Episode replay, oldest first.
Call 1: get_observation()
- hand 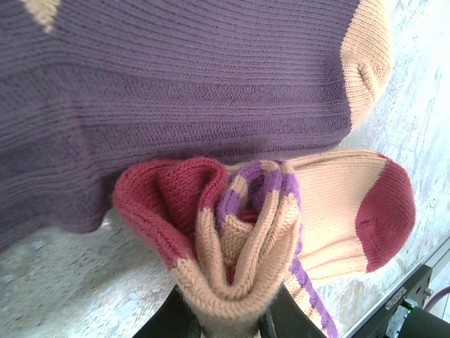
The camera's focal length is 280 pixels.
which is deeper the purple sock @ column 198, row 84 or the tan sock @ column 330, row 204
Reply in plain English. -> The tan sock sits farther back.
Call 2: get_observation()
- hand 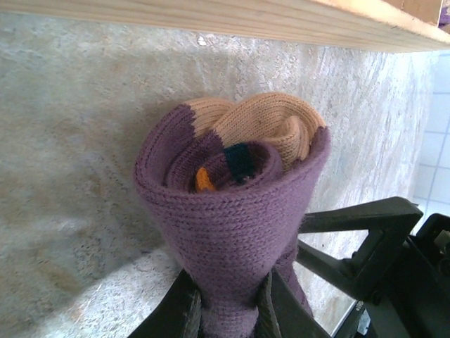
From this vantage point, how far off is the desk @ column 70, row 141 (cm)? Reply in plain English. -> 7.6 cm.
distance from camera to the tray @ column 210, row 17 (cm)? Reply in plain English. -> Around 7.4 cm.
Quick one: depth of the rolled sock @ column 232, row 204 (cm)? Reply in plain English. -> 5.8 cm, roughly.
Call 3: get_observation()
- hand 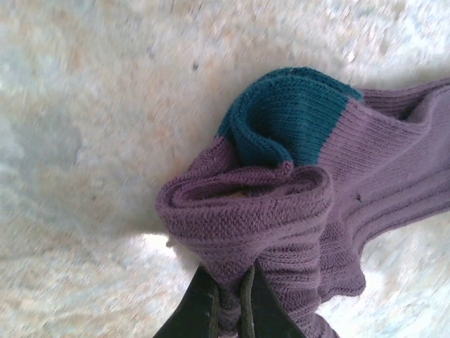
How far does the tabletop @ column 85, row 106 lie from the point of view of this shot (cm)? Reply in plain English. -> The camera is 7.2 cm from the tabletop @ column 85, row 106.
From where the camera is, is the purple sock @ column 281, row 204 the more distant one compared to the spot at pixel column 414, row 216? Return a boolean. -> false
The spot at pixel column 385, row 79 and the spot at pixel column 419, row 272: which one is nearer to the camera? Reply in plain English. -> Pretty sure it's the spot at pixel column 385, row 79.
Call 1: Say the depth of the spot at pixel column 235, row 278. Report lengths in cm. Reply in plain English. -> Depth: 7.0 cm.
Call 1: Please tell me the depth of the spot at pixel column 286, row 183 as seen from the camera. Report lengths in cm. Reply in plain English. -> It's about 8.8 cm away.
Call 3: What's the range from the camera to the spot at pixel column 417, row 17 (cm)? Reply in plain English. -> Approximately 10.8 cm.
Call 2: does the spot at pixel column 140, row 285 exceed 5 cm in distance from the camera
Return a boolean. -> true
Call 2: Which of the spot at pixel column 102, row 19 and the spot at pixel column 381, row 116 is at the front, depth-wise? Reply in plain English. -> The nearer one is the spot at pixel column 102, row 19.
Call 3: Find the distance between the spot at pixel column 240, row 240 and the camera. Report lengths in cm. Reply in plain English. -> Looks like 6.9 cm.
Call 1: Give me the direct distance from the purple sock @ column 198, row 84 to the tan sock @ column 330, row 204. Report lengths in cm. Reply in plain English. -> My estimate is 10.6 cm.
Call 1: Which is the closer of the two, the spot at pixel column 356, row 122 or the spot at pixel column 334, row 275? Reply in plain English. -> the spot at pixel column 356, row 122
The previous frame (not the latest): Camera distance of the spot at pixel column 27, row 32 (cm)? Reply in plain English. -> Close to 6.5 cm.
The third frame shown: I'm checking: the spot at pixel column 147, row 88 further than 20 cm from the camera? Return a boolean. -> false
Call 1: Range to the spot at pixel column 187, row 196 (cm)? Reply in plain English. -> The depth is 8.0 cm.
